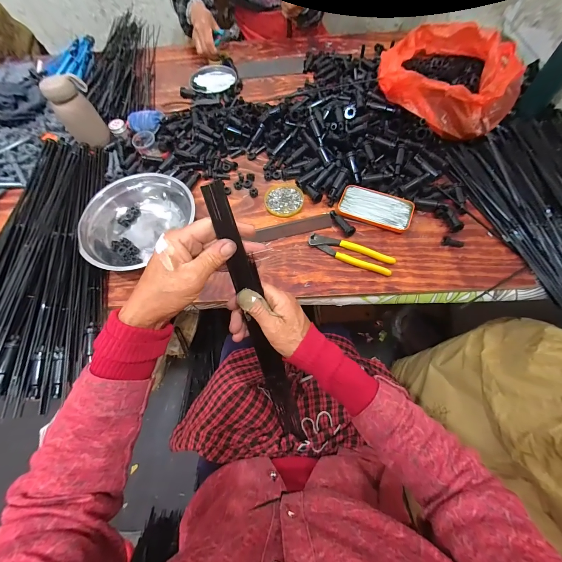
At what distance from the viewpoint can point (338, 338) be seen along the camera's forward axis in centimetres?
66.0

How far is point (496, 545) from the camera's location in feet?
0.696

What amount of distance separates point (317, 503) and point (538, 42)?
1144mm

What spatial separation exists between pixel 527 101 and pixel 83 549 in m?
1.092

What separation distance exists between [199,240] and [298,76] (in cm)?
77.0

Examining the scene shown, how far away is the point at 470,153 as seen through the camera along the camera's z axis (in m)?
0.593

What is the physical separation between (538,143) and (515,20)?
1.493 feet

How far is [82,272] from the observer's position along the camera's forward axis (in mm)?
493

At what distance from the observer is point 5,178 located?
2.059ft

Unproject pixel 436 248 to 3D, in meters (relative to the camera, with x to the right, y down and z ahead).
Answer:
(0.305, -0.063, 0.516)

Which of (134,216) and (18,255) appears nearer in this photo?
(18,255)

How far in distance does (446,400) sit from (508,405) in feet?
0.831

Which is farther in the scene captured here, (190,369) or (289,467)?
(190,369)

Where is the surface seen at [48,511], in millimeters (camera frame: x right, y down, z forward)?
(-200, 198, 226)

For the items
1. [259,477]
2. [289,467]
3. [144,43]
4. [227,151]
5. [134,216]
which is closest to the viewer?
[259,477]

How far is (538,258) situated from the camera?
1.628 feet

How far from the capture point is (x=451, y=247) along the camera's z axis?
0.521m

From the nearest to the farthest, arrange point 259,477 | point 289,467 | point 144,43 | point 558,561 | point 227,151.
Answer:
point 558,561 → point 259,477 → point 289,467 → point 227,151 → point 144,43

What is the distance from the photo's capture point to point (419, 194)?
0.549 metres

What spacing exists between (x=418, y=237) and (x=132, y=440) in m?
0.567

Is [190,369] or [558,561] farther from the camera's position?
[190,369]

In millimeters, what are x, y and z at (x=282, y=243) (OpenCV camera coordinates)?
(3, -76, 534)

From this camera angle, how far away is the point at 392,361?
114.7 centimetres
